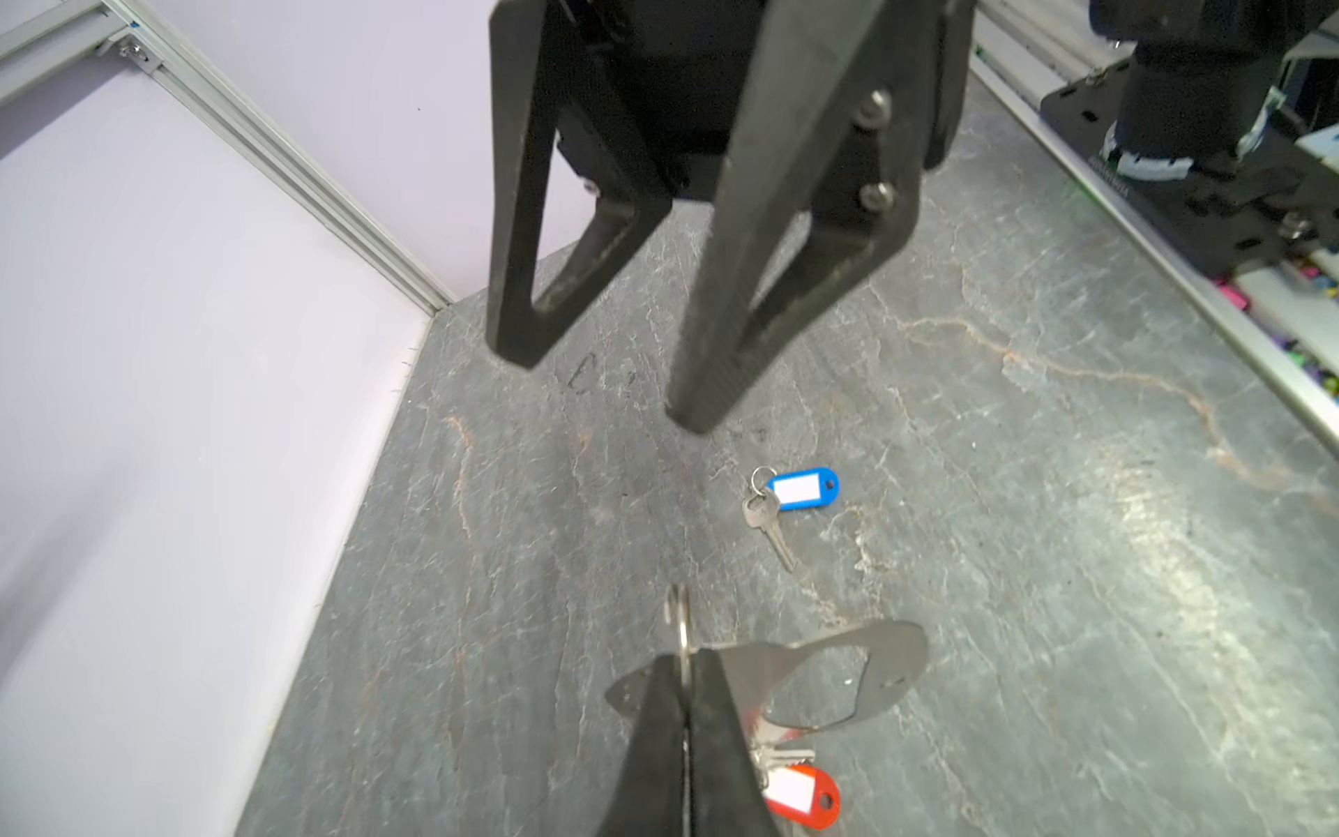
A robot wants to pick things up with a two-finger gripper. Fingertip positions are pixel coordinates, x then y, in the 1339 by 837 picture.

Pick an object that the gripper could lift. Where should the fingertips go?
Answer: [[819, 610], [849, 758]]

